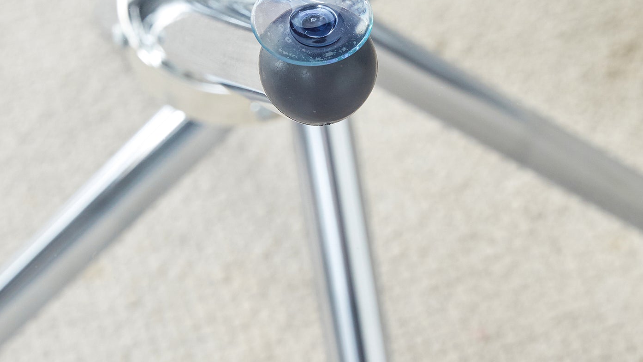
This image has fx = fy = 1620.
Operator: Is the camera closer to pixel (145, 56) than to the clear plastic suction cup located at (312, 19)? Write 1 for yes and 0 for no.
Robot: 0
Operator: Judge whether the gray rubber ball foot located at (319, 85) lies more than 270 mm away from the camera. Write 1 for yes and 0 for no.
Robot: 1
Operator: depth of pixel (327, 56)
(Unit: mm)
Robot: The camera is separated from pixel (327, 56) by 676 mm.
Operator: how far is it the gray rubber ball foot located at (319, 85) to the clear plastic suction cup located at (312, 19)
(Unit: mm)
Robot: The real-world distance between the gray rubber ball foot located at (319, 85) and the clear plastic suction cup located at (312, 19) is approximately 28 mm.
Operator: Q: distance between pixel (327, 56) and pixel (275, 15)? (Unit: mm)
Robot: Pixel (327, 56) and pixel (275, 15) sit about 30 mm from each other.
Operator: For this image, determine the depth of pixel (275, 15). (Unit: mm)
Robot: The range from the camera to pixel (275, 15) is 685 mm.
Operator: Depth estimate for pixel (320, 62), please. (Unit: mm)
Robot: The z-distance from the camera to pixel (320, 62) is 676 mm.
